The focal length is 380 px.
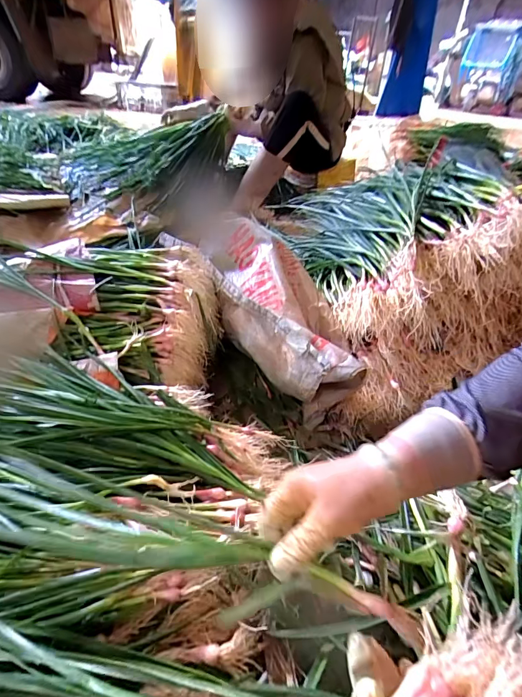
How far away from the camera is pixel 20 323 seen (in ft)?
2.008

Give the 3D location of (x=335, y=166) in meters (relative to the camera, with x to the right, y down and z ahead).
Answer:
(0.365, -0.893, 1.873)

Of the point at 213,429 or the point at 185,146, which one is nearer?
the point at 213,429

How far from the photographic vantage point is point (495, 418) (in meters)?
0.309

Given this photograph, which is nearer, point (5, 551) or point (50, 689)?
point (50, 689)

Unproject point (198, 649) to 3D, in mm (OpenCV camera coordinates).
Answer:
(-56, 270, 343)

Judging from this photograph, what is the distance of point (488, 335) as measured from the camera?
0.644 m

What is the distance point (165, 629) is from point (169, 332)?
1.328 feet

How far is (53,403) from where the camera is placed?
497 mm

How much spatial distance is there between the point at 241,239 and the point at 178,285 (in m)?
0.211

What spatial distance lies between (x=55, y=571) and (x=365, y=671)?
10.57 inches

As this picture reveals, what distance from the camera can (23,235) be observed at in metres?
1.347

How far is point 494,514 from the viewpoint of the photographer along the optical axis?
1.498ft

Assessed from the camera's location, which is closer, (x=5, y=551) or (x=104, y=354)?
(x=5, y=551)

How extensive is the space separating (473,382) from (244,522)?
0.929 ft

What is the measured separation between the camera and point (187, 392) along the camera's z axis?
0.574 metres

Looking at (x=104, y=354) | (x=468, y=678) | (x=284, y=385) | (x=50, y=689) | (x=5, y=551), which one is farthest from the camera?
(x=284, y=385)

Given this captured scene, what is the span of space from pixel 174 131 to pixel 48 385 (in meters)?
1.321

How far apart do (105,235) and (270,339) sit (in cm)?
95.3

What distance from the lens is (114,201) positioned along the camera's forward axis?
142.2 centimetres

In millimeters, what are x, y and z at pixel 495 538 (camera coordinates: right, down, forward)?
(266, 216, 434)

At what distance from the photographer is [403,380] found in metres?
0.653

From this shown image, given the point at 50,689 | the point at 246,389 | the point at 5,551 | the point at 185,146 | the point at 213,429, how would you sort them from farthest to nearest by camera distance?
the point at 185,146
the point at 246,389
the point at 213,429
the point at 5,551
the point at 50,689
